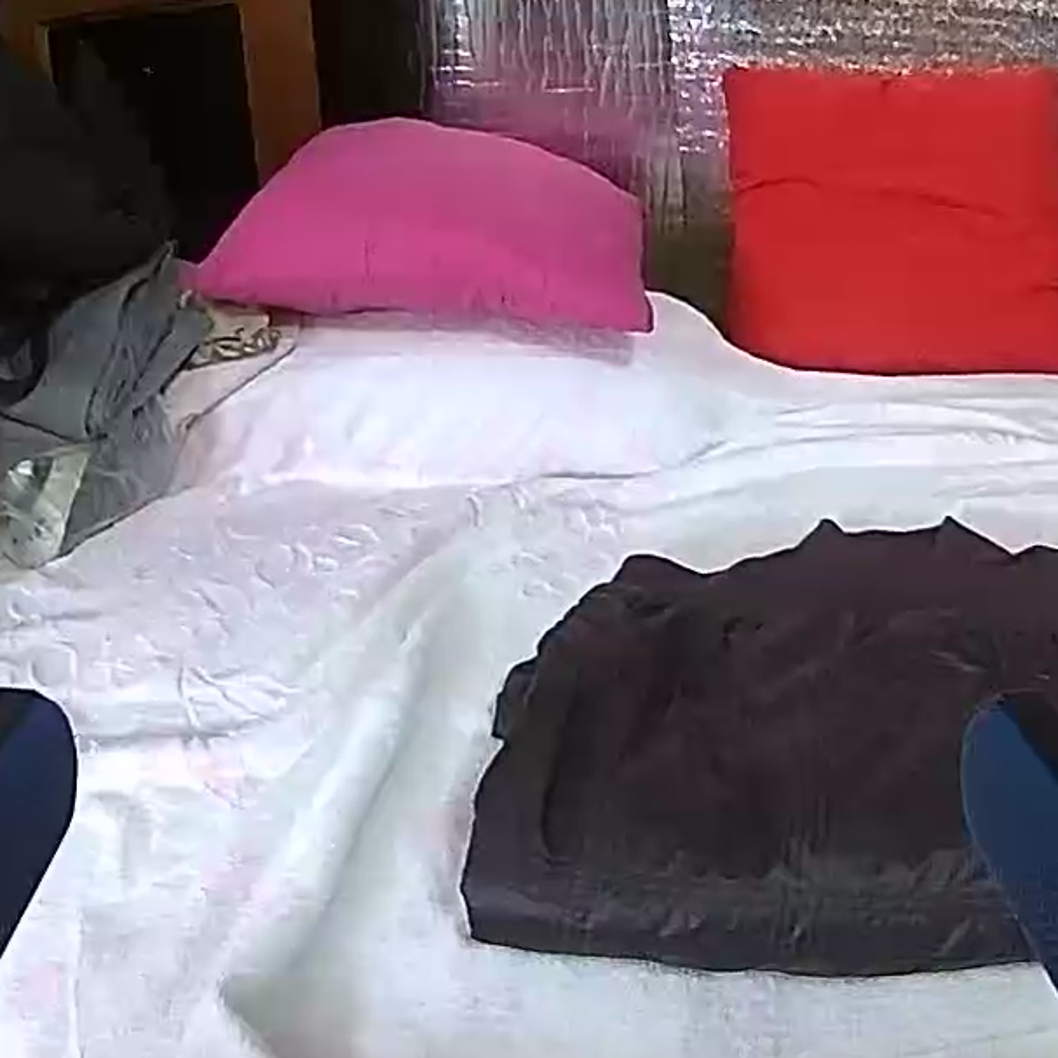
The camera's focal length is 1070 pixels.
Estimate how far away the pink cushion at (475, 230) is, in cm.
95.5
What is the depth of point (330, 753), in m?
0.548
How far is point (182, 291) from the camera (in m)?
0.914
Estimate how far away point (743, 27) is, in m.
1.173
